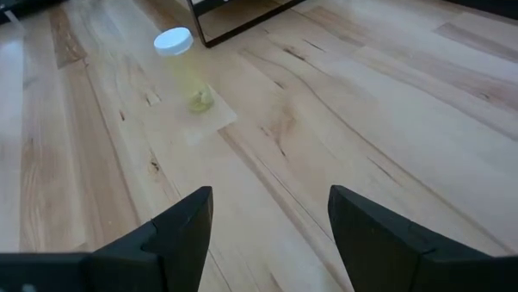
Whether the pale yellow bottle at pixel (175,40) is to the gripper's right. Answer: no
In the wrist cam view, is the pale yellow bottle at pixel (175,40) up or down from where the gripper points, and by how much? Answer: Roughly 5.8cm up.
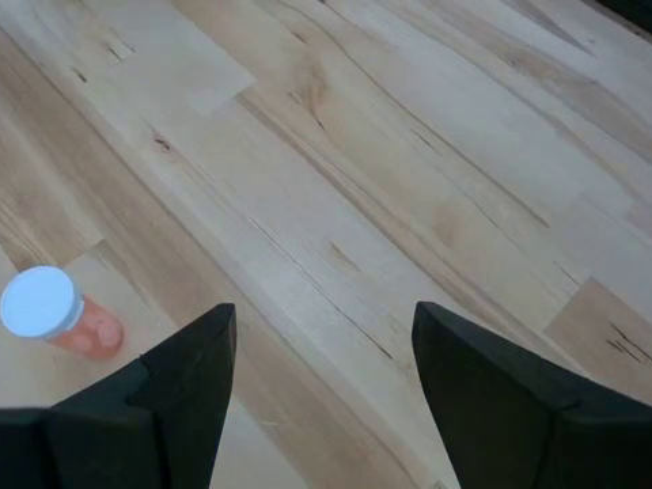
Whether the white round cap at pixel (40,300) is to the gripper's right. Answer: no
